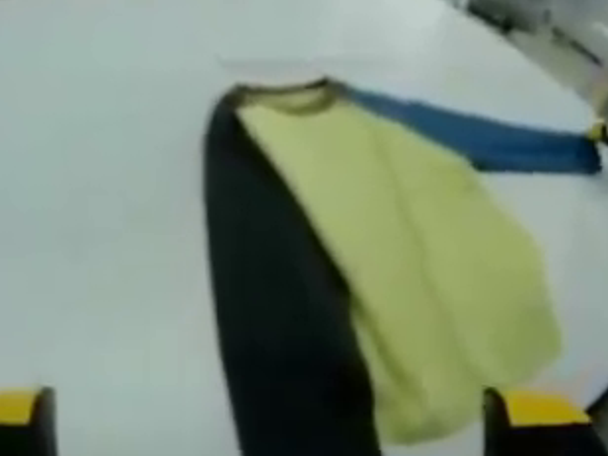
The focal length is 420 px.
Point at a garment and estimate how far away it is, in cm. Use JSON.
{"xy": [299, 385], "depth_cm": 27.0}
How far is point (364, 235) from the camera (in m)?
0.350
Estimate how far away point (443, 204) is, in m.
0.411
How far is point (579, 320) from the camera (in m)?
0.323
